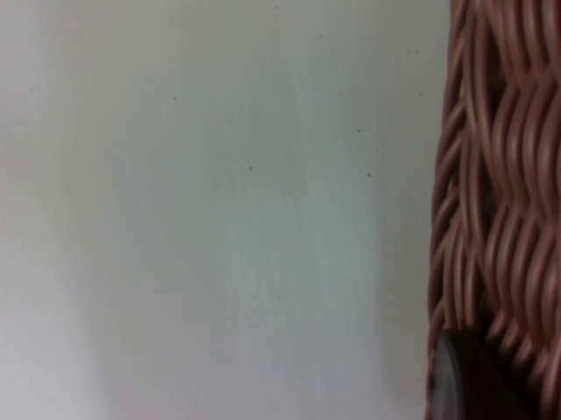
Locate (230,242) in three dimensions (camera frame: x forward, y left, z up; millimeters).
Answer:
(228, 23, -10)

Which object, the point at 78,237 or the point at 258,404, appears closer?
the point at 78,237

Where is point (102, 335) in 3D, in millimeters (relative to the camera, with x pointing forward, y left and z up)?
(214, 72, -46)

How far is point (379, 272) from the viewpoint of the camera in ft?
0.842

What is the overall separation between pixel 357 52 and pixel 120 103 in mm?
103

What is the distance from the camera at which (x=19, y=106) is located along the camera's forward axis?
0.193m

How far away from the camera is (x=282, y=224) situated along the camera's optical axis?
0.774 feet

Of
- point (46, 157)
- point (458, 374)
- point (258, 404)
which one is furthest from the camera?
point (258, 404)

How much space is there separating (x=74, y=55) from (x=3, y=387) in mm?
126

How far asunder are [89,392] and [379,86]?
178mm

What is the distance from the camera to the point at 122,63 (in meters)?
0.204

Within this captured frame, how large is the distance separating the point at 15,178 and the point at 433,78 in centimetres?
18.4

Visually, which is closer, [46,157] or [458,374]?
[458,374]

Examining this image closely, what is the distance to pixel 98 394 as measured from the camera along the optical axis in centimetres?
21.6

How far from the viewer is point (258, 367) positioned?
0.241 metres

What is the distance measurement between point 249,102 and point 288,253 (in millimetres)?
68

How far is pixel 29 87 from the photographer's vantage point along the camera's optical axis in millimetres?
194

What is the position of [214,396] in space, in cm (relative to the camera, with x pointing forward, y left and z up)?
(23.5, 3.0, -7.7)

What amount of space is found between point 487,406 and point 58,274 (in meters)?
0.159

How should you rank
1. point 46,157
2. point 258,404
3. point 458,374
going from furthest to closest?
1. point 258,404
2. point 46,157
3. point 458,374

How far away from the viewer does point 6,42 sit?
18.9 centimetres

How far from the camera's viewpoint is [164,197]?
0.216m

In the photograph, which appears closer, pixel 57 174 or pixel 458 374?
pixel 458 374
